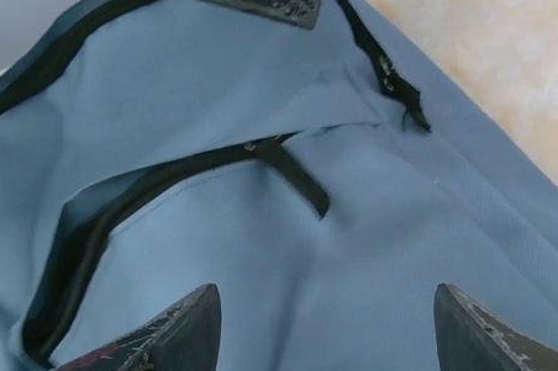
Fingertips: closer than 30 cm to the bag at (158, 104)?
yes
